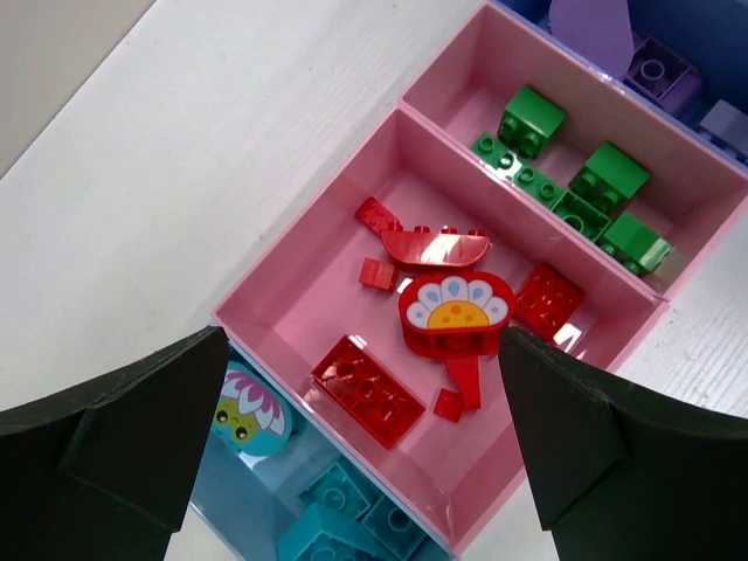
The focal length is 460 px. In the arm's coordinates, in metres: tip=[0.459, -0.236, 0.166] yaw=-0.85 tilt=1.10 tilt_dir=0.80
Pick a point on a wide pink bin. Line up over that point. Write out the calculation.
Wide pink bin: at (302, 298)
Going straight down, the gripper lands at: (403, 359)
Gap right in the picture ≈ -0.066 m
Gap up in the picture ≈ 0.040 m
Picture right, in the arm's axes = (cos(yaw), sin(yaw)) = (cos(-0.85), sin(-0.85)) = (0.660, -0.751)
Picture up, in the arm's axes = (-sin(yaw), cos(yaw)) = (0.751, 0.660)
Move = gap right × picture right + gap up × picture up = -0.066 × (0.660, -0.751) + 0.040 × (0.751, 0.660) = (-0.014, 0.076) m
Goal = tip + move = (0.459, -0.236) + (-0.014, 0.076) = (0.445, -0.160) m
Length of the move = √((-0.014)² + 0.076²) = 0.077 m
Lined up before moving (within 0.02 m)? 0.077 ≥ 0.02, so no
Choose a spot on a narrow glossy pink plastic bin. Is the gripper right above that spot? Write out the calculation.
Narrow glossy pink plastic bin: at (694, 193)
Going straight down, the gripper lands at: (403, 359)
Gap right in the picture ≈ 0.163 m
Gap up in the picture ≈ 0.084 m
Picture right, in the arm's axes = (cos(yaw), sin(yaw)) = (cos(-0.85), sin(-0.85)) = (0.660, -0.751)
Picture up, in the arm's axes = (-sin(yaw), cos(yaw)) = (0.751, 0.660)
Move = gap right × picture right + gap up × picture up = 0.163 × (0.660, -0.751) + 0.084 × (0.751, 0.660) = (0.171, -0.067) m
Goal = tip + move = (0.459, -0.236) + (0.171, -0.067) = (0.630, -0.303) m
Length of the move = √(0.171² + (-0.067)²) = 0.184 m
Lined up (within 0.02 m)? 0.184 ≥ 0.02, so no
